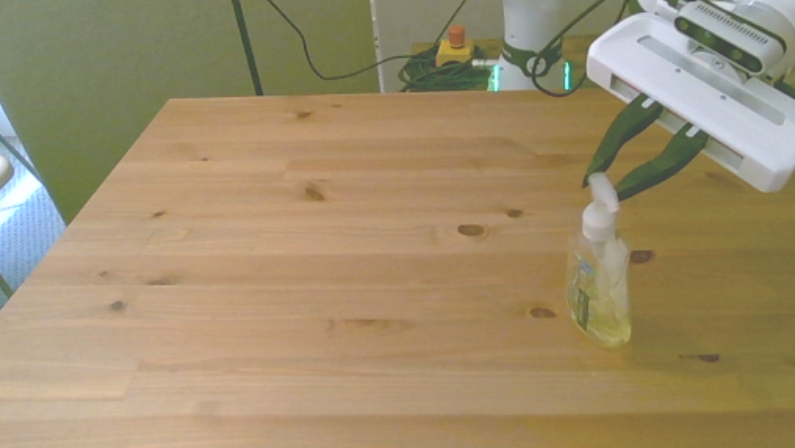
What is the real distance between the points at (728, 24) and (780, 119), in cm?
9.4
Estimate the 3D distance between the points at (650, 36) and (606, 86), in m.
0.06
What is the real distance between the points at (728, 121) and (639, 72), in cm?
8.5
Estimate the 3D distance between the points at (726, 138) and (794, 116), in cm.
5.8
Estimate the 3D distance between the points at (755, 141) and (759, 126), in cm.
1.7
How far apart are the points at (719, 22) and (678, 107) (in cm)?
8.8
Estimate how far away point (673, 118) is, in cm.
53.6
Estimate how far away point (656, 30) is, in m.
0.56
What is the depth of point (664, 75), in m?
0.53
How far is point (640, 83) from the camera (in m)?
0.53
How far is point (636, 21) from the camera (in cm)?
56.9
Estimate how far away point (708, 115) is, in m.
0.50
